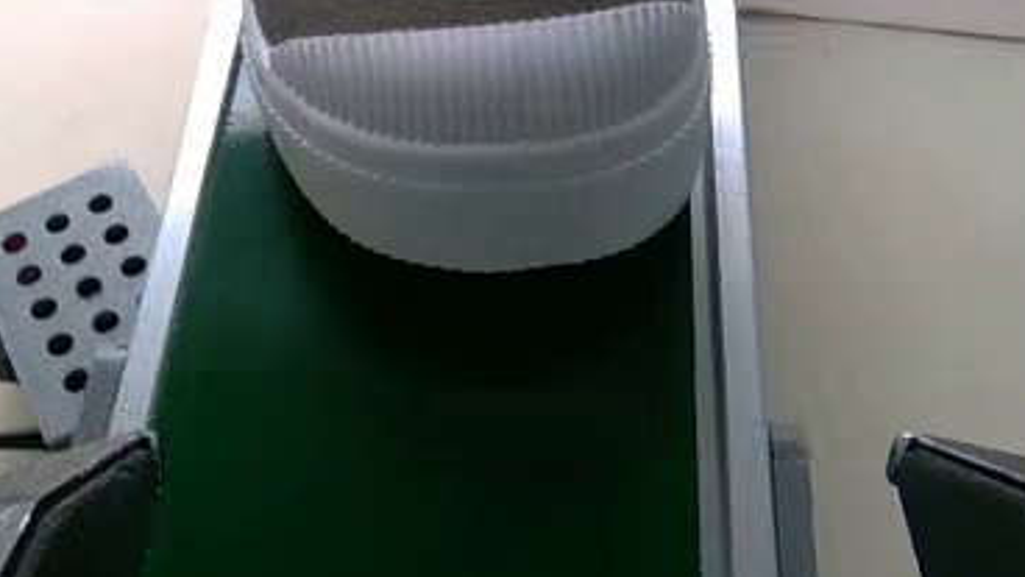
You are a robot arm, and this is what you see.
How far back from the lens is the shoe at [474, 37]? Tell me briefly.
The distance from the camera to the shoe at [474, 37] is 5.5 inches.

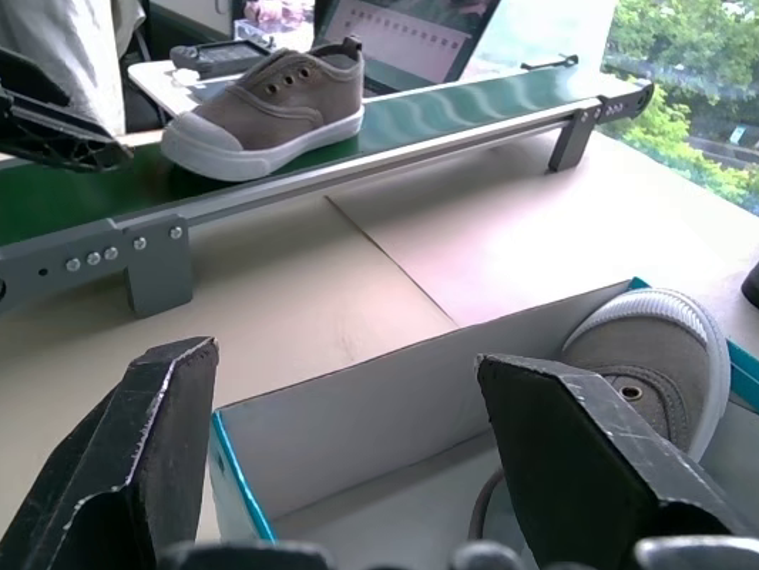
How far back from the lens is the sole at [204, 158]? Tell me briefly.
The distance from the camera to the sole at [204, 158] is 14.1 inches.

